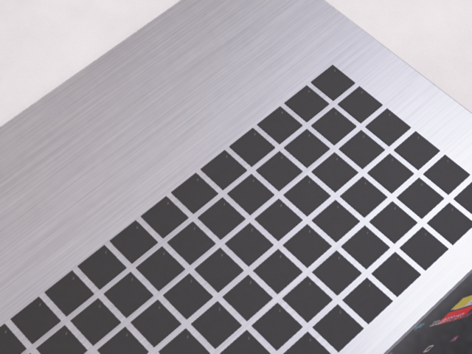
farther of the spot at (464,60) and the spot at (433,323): spot at (464,60)
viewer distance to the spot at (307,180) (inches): 18.6
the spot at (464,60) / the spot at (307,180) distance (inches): 4.7
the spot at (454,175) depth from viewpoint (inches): 18.6
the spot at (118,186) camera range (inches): 18.6
